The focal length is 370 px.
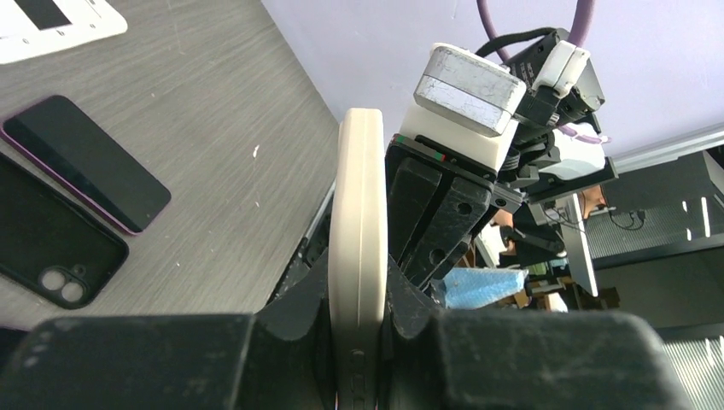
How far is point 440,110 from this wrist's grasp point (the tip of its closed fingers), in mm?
71

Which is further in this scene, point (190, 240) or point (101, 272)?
point (190, 240)

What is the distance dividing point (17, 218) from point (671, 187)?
1205 mm

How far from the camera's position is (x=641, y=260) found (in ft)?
10.82

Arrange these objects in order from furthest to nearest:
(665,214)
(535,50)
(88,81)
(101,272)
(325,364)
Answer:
(665,214), (88,81), (101,272), (535,50), (325,364)

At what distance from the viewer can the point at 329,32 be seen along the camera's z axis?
0.75 m

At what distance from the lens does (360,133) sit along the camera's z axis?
105mm

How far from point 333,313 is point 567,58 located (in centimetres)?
20.0

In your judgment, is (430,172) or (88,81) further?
(88,81)

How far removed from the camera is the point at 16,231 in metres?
0.30

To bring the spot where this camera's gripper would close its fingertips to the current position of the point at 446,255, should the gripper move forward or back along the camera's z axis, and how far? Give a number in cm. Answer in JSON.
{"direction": "forward", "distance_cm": 5.5}

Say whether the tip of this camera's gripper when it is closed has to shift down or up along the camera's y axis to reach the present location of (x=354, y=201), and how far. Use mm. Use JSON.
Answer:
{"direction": "up", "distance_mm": 19}

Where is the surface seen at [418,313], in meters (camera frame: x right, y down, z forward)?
(0.012, 0.023, 0.080)

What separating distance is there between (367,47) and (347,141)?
0.72 metres

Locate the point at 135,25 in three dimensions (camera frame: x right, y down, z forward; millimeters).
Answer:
(-286, -228, 460)

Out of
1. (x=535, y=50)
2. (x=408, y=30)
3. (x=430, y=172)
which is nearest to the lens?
(x=430, y=172)

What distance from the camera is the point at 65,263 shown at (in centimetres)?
32.2

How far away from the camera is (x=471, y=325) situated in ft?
0.11

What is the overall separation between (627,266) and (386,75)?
3.60 meters

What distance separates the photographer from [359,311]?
8.3 cm

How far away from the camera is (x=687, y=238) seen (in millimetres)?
3197

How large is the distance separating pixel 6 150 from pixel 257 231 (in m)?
0.28

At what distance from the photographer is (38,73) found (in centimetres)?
35.2

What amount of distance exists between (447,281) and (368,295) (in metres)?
1.00

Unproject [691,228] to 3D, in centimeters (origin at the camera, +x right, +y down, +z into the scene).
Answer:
(291.8, 20.0, 322.5)

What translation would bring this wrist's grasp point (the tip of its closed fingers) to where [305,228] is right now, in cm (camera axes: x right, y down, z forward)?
(-9.3, 2.0, 47.8)

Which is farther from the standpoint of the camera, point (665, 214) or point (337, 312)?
point (665, 214)
